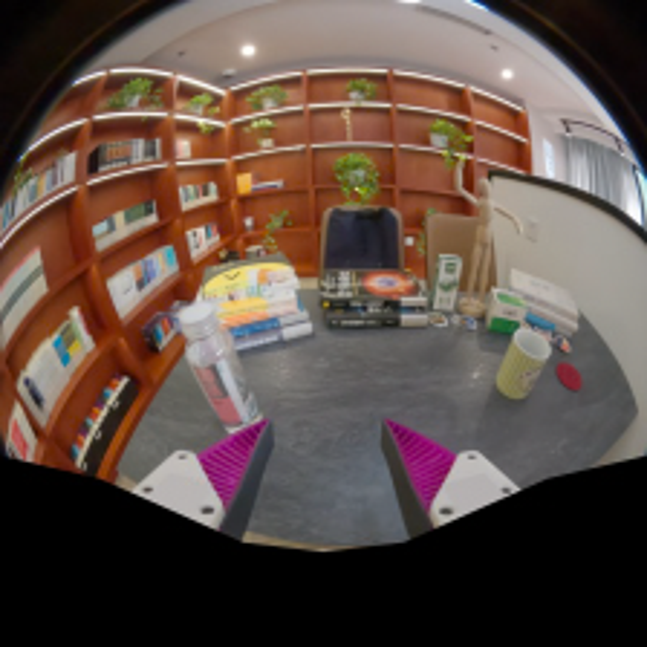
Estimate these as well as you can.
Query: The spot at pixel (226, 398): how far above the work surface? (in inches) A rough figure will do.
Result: 4 in
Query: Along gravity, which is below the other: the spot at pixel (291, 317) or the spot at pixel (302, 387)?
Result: the spot at pixel (302, 387)
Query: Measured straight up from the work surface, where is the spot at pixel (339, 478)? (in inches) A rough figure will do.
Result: 0 in
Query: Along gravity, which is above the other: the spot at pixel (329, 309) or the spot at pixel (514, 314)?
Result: the spot at pixel (514, 314)
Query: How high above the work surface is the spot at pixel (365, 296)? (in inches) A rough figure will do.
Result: 2 in
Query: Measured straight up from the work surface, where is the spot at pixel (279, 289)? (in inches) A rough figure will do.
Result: 3 in
